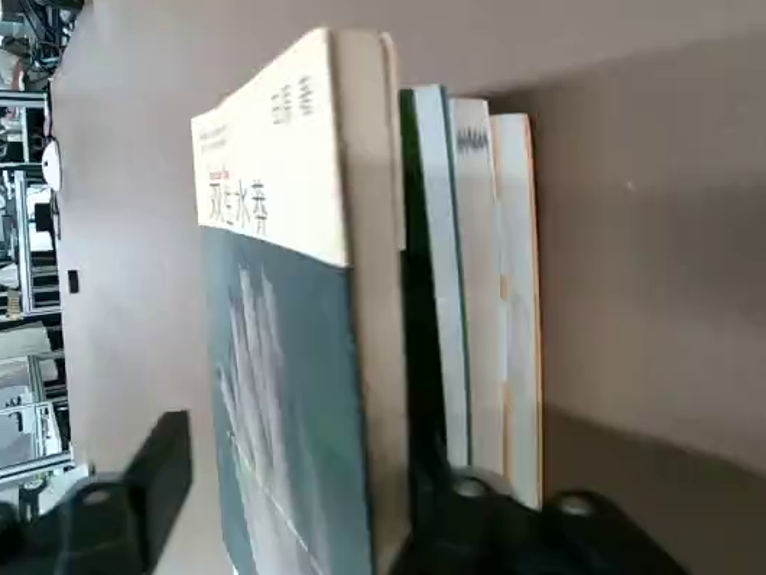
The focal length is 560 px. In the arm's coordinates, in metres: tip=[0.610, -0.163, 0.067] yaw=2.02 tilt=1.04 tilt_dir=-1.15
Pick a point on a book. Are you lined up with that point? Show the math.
Book: pixel (297, 156)
Where the gripper would land, going straight down: (302, 426)
Offset right in the image ≈ 0.012 m
Offset up in the image ≈ 0.074 m
Image right, in the arm's axes = (cos(yaw), sin(yaw)) = (cos(2.02), sin(2.02)) = (-0.434, 0.901)
Image up, in the arm's axes = (-sin(yaw), cos(yaw)) = (-0.901, -0.434)
Move = offset right × image right + offset up × image up = 0.012 × (-0.434, 0.901) + 0.074 × (-0.901, -0.434) = (-0.072, -0.021) m
Target = tip + move = (0.610, -0.163) + (-0.072, -0.021) = (0.538, -0.184) m
Distance to move = √((-0.072)² + (-0.021)²) = 0.075 m
Lined up (within 0.02 m)? 0.075 ≥ 0.02, so no
